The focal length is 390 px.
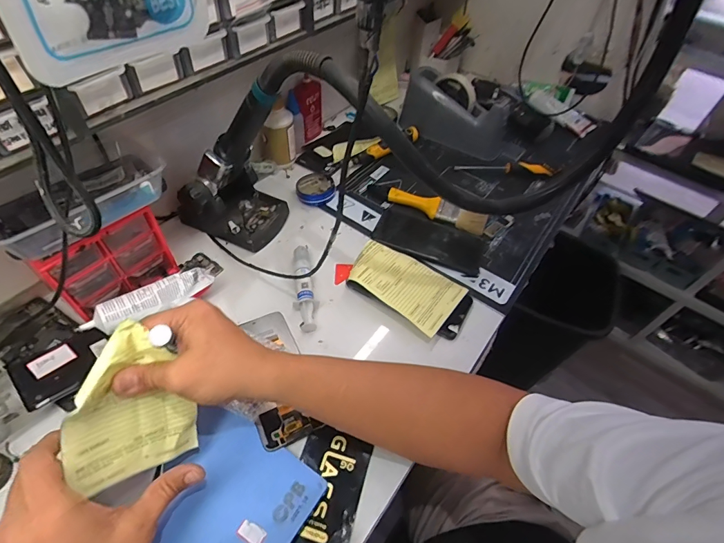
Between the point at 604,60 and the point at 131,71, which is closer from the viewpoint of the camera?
the point at 131,71

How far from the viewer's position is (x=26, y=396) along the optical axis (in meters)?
0.397

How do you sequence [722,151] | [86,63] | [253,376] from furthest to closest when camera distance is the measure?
[722,151] > [253,376] > [86,63]

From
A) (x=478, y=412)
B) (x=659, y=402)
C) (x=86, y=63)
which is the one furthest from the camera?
(x=659, y=402)

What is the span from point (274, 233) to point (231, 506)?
1.133 feet

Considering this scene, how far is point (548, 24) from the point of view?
866 mm

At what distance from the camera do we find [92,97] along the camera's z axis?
13.10 inches

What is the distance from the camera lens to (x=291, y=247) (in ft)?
1.901

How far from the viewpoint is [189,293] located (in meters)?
0.496

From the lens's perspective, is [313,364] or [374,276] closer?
[313,364]

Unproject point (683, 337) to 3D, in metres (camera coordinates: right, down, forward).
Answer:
(1.086, 0.223, 1.332)

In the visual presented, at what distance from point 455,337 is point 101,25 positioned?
0.447 m

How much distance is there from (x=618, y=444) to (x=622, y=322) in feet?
4.312

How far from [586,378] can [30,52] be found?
1.554 m

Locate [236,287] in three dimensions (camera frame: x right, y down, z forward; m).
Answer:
(-0.172, 0.022, 0.541)

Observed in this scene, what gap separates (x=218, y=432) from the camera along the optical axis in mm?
406

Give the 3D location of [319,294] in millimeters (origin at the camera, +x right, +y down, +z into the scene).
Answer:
(-57, 31, 531)

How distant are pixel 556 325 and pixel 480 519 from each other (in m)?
0.479

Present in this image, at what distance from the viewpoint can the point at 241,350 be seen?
0.333m

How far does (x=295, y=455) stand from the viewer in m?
0.402

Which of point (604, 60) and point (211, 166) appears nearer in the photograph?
point (211, 166)

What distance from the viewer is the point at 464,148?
77.1 cm

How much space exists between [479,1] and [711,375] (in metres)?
1.393
